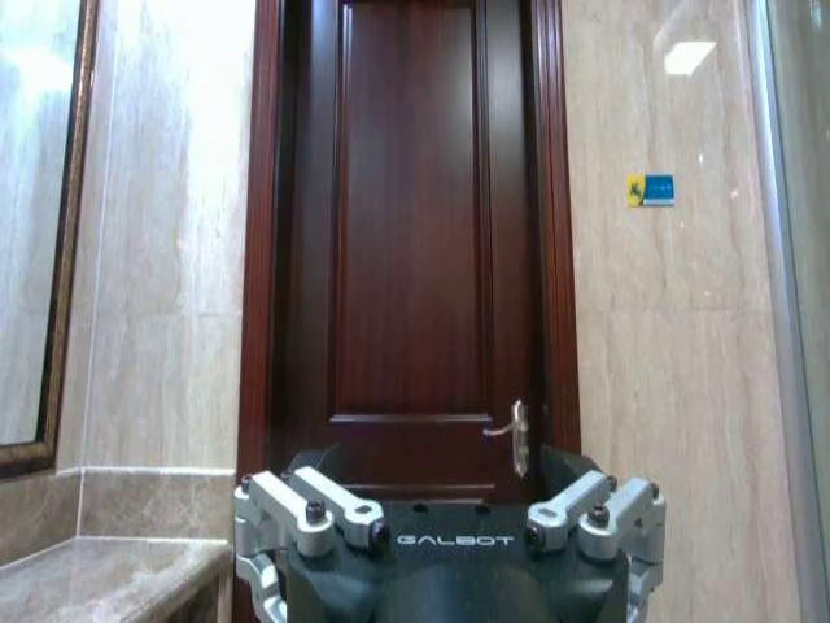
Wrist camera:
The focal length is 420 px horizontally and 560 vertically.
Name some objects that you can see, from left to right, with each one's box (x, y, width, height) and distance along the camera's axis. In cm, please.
1. framed mirror: [0, 0, 97, 478], 115.7 cm
2. dark brown wooden door: [274, 0, 269, 500], 117.9 cm
3. blue and yellow sticker: [626, 174, 50, 34], 112.4 cm

